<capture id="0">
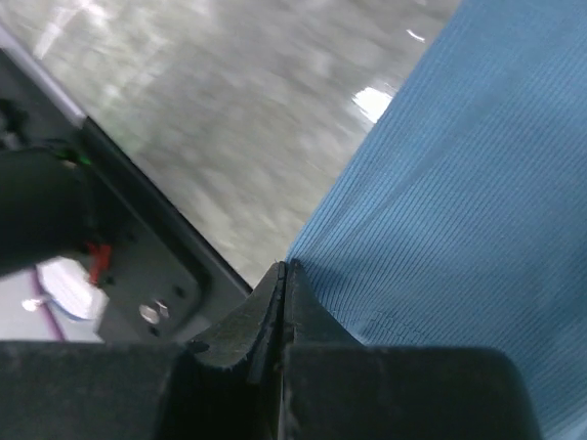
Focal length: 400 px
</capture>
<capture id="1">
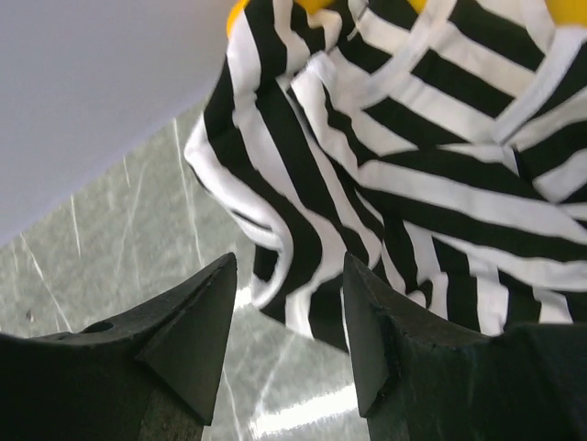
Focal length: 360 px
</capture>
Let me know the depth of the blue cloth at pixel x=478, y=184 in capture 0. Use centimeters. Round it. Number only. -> 13
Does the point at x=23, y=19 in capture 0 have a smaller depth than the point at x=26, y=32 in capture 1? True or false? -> false
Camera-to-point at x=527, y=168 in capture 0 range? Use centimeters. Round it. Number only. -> 12
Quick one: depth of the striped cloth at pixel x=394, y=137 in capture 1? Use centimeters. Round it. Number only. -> 26
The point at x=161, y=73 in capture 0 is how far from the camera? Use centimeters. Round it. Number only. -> 19
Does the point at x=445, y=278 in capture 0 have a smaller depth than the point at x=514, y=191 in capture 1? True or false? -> true
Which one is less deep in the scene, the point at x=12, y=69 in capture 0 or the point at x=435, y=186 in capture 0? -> point at x=435, y=186 in capture 0
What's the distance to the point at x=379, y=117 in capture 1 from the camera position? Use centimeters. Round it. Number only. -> 26
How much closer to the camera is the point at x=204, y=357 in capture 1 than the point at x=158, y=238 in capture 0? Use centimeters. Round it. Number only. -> 11
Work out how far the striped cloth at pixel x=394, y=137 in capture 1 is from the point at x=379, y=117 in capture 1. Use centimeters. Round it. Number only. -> 2
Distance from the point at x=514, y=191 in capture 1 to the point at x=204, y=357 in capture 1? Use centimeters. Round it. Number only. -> 21
